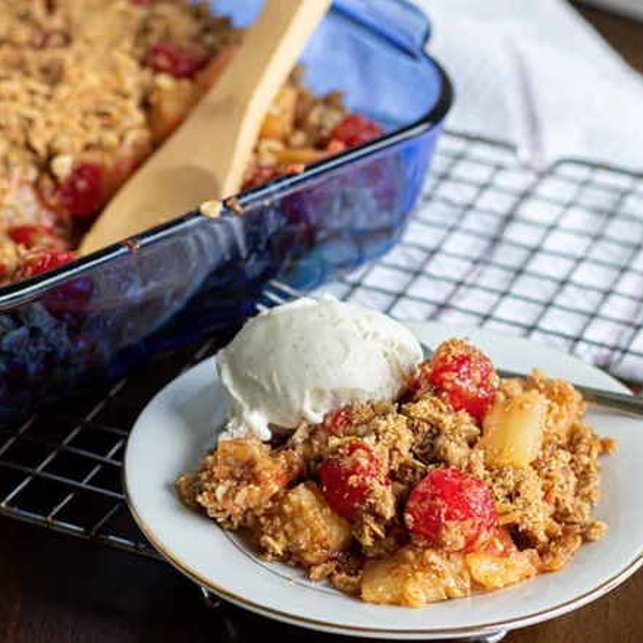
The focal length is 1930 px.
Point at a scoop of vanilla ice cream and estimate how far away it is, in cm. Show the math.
Pixel: (311, 364)
Endpoints: (222, 389), (416, 338)
Apparent size = sqrt((416 - 222)^2 + (389 - 338)^2) = 201 px
Real size: about 6.3 cm
Distance = focal length * real size / apparent size = 1930 * 6.3 / 201 = 60.5 cm
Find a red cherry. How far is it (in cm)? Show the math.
Pixel: (451, 508)
Endpoints: (405, 505), (495, 513)
Apparent size = sqrt((495 - 405)^2 + (513 - 505)^2) = 90 px
Real size: about 2.6 cm
Distance = focal length * real size / apparent size = 1930 * 2.6 / 90 = 55.8 cm
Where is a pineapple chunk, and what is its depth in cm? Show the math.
Pixel: (414, 577)
Endpoints: (361, 582), (467, 573)
Apparent size = sqrt((467 - 361)^2 + (582 - 573)^2) = 106 px
Real size: about 3.0 cm
Distance = focal length * real size / apparent size = 1930 * 3.0 / 106 = 54.6 cm
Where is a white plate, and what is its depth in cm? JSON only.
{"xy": [344, 614], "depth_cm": 53.8}
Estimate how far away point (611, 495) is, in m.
0.586
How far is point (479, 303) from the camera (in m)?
0.751
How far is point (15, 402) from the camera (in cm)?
65.5
